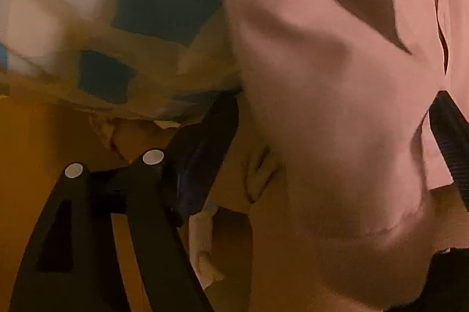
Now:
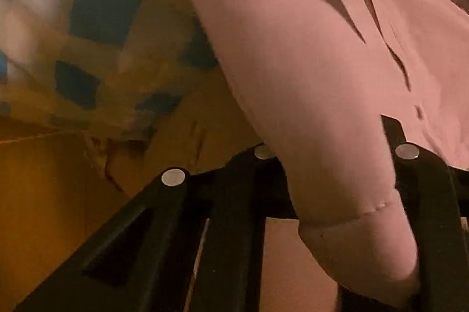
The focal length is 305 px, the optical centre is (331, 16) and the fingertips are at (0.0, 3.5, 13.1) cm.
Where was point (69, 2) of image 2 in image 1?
out of view
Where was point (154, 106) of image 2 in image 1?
[195, 98]
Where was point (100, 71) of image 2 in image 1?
[147, 69]
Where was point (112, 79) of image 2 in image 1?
[164, 77]
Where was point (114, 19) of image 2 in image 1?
[184, 4]
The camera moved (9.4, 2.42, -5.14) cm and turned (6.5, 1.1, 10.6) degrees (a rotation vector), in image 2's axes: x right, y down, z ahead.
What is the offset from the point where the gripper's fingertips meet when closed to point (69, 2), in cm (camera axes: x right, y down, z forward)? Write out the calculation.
In image 1: out of view, so can't triangulate
Estimated depth ≈ 16.1 cm
Right of the camera ≈ -19.2 cm
Down from the camera ≈ -1.0 cm
From the fingertips = (right, down, depth) - fingertips = (-19.2, -1.0, 16.1) - (0.0, 3.5, 13.1) = (-19.2, -4.5, 3.0) cm
Would the fingertips close on that exact spot? no
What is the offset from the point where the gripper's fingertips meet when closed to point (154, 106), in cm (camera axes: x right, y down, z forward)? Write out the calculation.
In image 1: (195, 98)
Lens distortion: too large to triangulate
Estimated depth ≈ 29.3 cm
Right of the camera ≈ -20.1 cm
Down from the camera ≈ 10.2 cm
From the fingertips = (right, down, depth) - fingertips = (-20.1, 10.2, 29.3) - (0.0, 3.5, 13.1) = (-20.1, 6.7, 16.2) cm
Would the fingertips close on that exact spot? no
